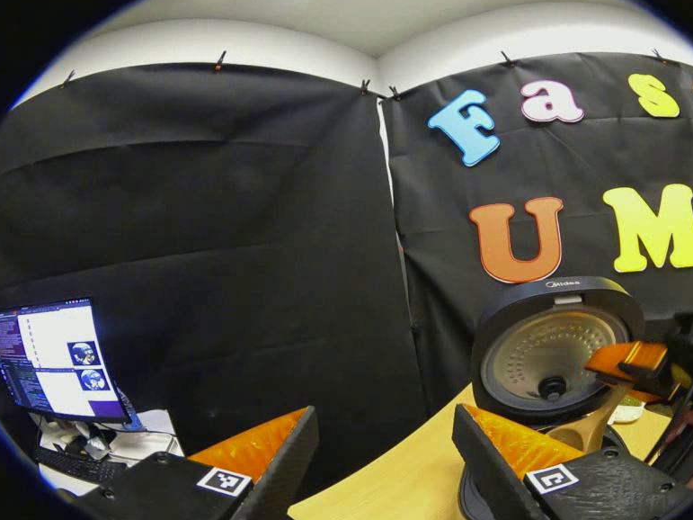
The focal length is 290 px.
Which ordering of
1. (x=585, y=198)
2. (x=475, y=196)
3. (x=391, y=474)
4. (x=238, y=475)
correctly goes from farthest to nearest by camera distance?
1. (x=475, y=196)
2. (x=585, y=198)
3. (x=391, y=474)
4. (x=238, y=475)

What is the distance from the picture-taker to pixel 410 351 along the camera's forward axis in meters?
1.033

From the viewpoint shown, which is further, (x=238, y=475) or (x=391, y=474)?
(x=391, y=474)

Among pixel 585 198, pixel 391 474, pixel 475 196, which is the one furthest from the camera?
pixel 475 196

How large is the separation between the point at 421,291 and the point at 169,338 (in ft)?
2.794

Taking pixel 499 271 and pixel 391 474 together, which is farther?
pixel 499 271

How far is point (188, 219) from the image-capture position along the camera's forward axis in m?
0.671

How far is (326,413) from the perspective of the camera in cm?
80.5

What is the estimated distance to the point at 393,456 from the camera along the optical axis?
43.8cm

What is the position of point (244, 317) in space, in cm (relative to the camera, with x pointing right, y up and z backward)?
(-27.9, -16.7, -72.8)

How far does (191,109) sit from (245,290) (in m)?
0.651

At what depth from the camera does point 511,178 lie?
0.791 m

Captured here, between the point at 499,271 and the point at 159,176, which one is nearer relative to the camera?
the point at 159,176

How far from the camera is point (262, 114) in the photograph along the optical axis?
803 millimetres

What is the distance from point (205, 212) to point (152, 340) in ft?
1.302

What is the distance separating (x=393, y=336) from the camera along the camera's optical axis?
0.997 m

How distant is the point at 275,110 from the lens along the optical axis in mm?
828

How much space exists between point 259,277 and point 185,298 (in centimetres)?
21.6

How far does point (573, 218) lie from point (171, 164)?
1157 millimetres

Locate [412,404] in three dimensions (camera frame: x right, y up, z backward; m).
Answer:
(0.250, -0.665, -1.006)

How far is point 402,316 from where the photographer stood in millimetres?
1031

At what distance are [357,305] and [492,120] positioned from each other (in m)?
0.897

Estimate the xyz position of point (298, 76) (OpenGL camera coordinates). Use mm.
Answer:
(-218, 806, -884)
